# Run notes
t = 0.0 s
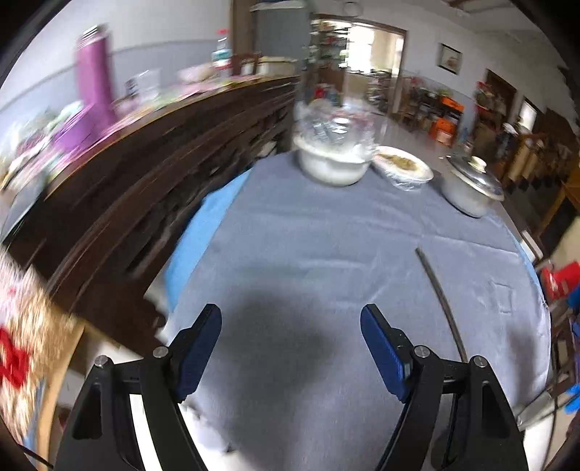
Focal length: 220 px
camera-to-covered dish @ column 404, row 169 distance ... 549 mm
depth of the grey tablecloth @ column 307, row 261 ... 331 mm
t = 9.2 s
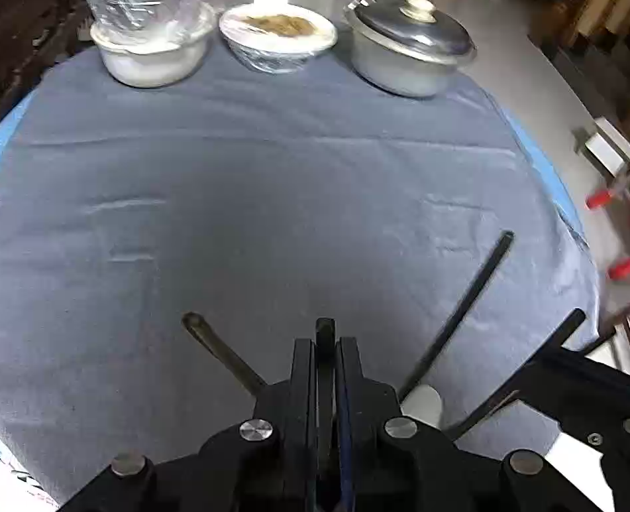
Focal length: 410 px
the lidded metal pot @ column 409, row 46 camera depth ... 519 mm
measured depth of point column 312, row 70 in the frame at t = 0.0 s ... 2636 mm
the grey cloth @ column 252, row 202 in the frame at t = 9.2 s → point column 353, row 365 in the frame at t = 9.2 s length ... 353 mm
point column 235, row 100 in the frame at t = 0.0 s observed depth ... 381 mm
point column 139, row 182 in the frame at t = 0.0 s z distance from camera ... 231 mm
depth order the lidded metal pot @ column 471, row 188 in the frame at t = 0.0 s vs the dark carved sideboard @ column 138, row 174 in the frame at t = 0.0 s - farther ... the lidded metal pot
